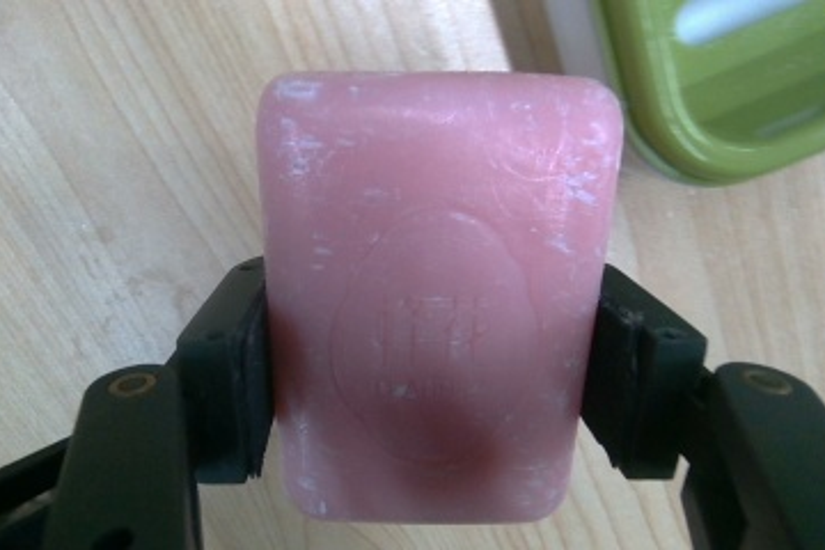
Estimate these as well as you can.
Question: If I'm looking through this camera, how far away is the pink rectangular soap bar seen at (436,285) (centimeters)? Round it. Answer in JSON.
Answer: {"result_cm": 6}

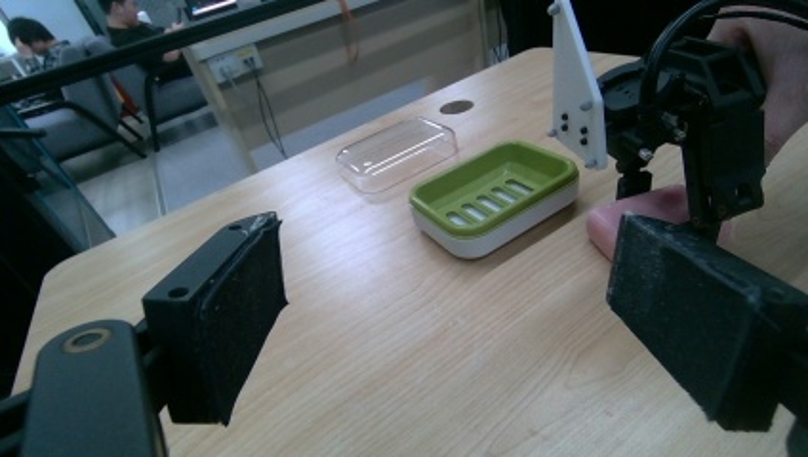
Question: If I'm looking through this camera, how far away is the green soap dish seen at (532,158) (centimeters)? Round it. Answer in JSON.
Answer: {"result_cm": 38}

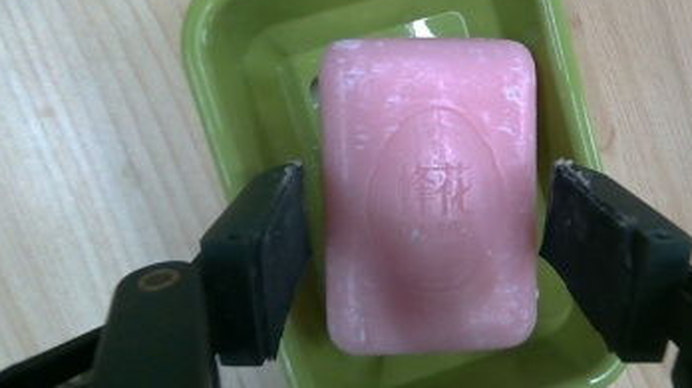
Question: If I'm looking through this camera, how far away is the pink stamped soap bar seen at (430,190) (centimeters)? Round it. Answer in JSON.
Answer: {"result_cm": 8}

